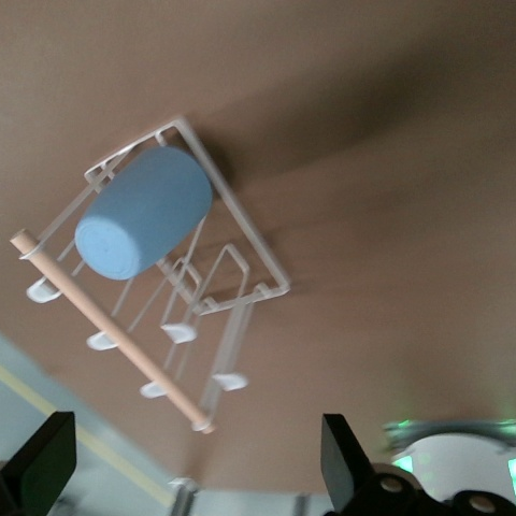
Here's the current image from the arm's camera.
**If the image is turned a quarter turn clockwise, does the light-blue cup @ (x=155, y=201) end up higher or lower than the wooden dowel @ (x=24, y=241)?**
lower

**In the camera image, which one lacks the other on its left side: the wooden dowel @ (x=24, y=241) or the light-blue cup @ (x=155, y=201)?**
the wooden dowel

